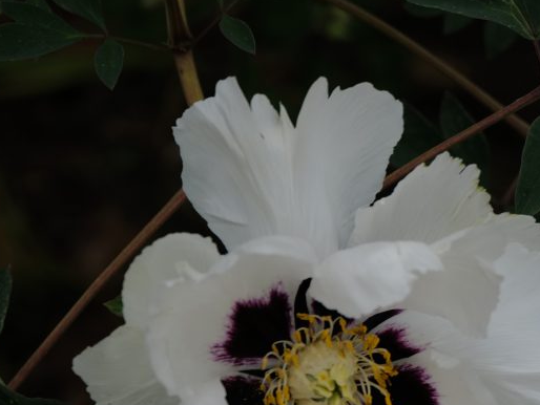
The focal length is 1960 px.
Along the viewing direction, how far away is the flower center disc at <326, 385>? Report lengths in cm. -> 58.1
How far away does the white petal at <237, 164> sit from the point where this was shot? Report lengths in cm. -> 57.7
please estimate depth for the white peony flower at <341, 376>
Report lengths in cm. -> 58.3
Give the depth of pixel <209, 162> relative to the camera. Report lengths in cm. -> 57.8
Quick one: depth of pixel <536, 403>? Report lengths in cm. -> 57.3
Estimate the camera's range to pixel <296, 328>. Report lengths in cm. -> 59.3
